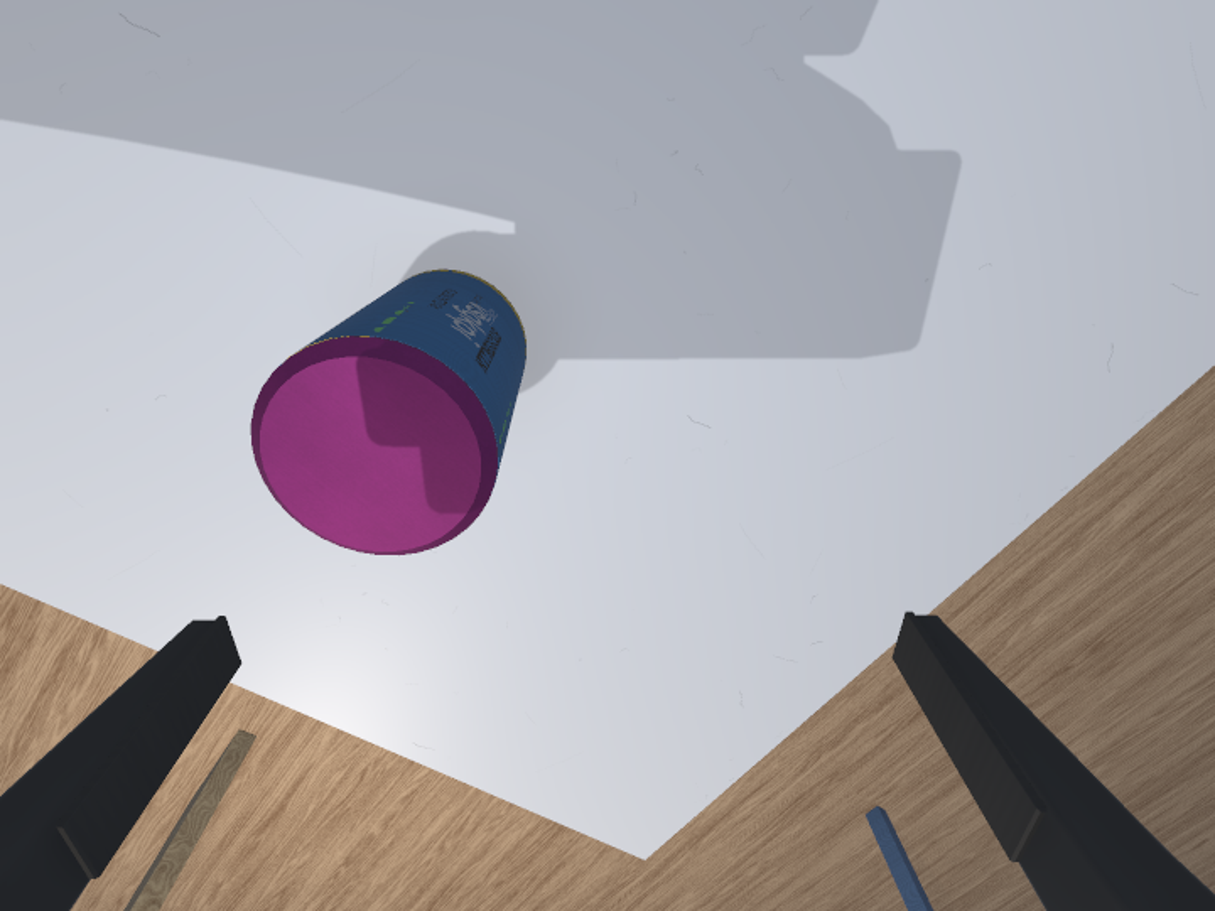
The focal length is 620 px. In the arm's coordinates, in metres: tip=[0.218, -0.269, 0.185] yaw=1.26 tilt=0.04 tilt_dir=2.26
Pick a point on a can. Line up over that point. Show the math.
Can: pixel (395, 415)
Going straight down, the gripper lands at: (573, 336)
Offset right in the picture ~ -0.046 m
Offset up in the picture ~ 0.009 m (as if seen from straight overhead; perspective puts the point's pixel below the landing spot)
Picture right, in the arm's axes = (cos(yaw), sin(yaw)) = (cos(1.26), sin(1.26)) = (0.306, 0.952)
Picture up, in the arm's axes = (-sin(yaw), cos(yaw)) = (-0.952, 0.306)
Move = offset right * picture right + offset up * picture up = -0.046 * (0.306, 0.952) + 0.009 * (-0.952, 0.306) = (-0.023, -0.041) m
New position = tip + move = (0.218, -0.269) + (-0.023, -0.041) = (0.195, -0.310) m
Length of the move = sqrt((-0.023)**2 + (-0.041)**2) = 0.047 m
Already lined up (within 0.02 m)? 0.047 >= 0.02, so no
